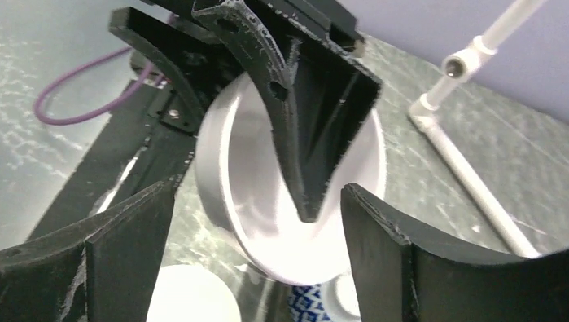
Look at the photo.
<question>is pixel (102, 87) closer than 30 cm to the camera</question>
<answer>no</answer>
